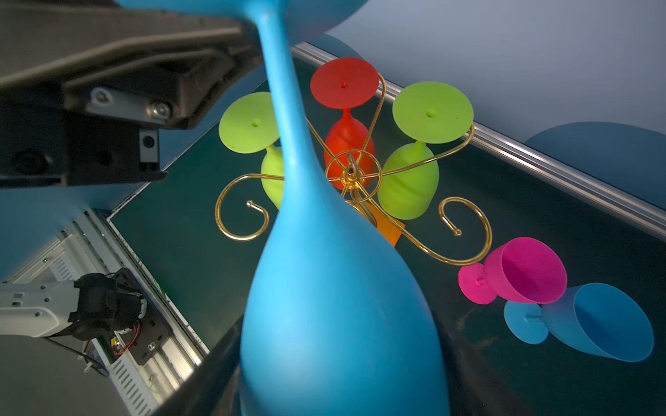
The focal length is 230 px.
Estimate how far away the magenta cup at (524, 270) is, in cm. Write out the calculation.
Actual size ≈ 17.7 cm
Edge pixels: (459, 271), (565, 270)
Apparent size = sqrt((565 - 459)^2 + (271 - 270)^2) = 106 px
Depth = focal length * actual size / apparent size = 230 * 17.7 / 106 = 38.4 cm
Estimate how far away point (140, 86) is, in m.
0.088
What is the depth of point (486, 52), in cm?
45.7
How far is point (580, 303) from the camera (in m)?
0.354
